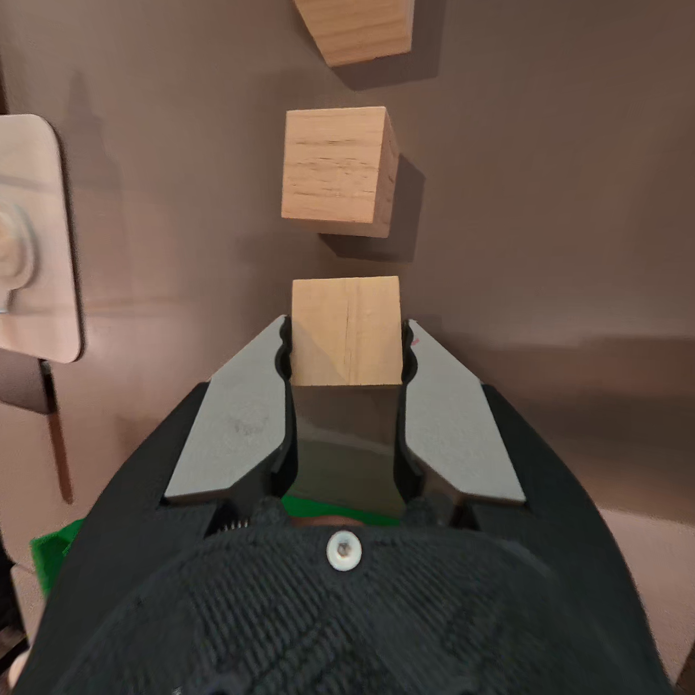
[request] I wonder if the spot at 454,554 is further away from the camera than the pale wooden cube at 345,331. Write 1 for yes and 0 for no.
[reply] 0
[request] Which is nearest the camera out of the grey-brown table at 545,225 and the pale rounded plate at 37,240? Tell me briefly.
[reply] Closer: the grey-brown table
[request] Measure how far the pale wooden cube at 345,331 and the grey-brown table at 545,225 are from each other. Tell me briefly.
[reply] They're about 13.2 centimetres apart.
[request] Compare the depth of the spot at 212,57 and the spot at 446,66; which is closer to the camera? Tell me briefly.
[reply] The spot at 446,66 is closer to the camera.
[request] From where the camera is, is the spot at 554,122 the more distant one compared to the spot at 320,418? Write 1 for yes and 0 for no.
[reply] 0
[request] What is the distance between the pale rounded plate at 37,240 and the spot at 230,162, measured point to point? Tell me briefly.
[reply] I get 22.7 centimetres.
